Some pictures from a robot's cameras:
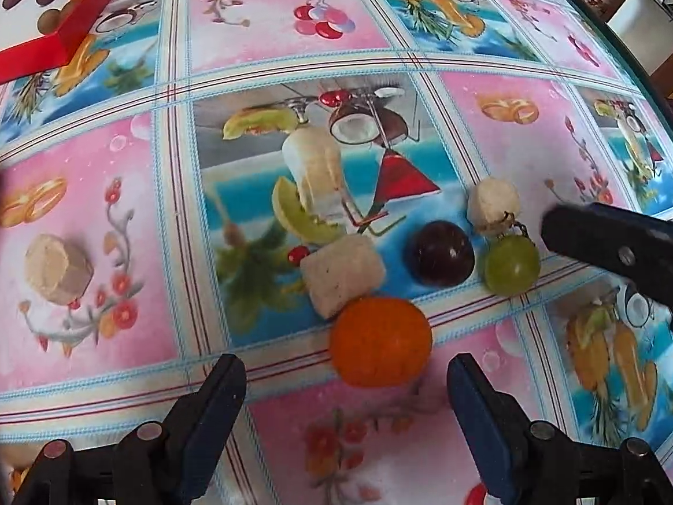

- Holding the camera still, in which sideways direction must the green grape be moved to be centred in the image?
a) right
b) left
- b
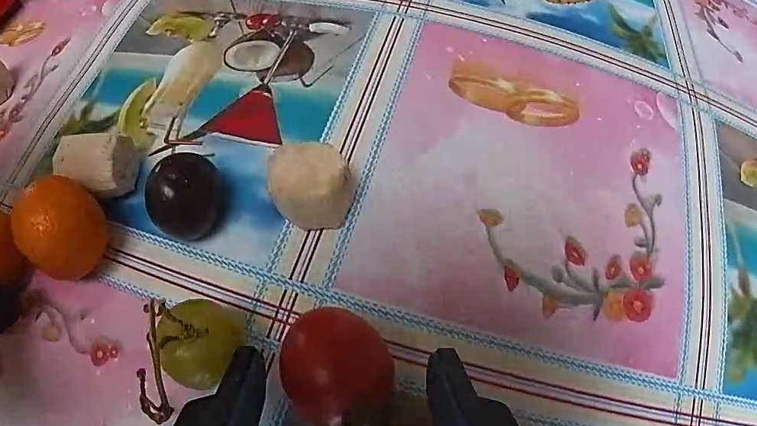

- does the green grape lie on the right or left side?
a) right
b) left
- b
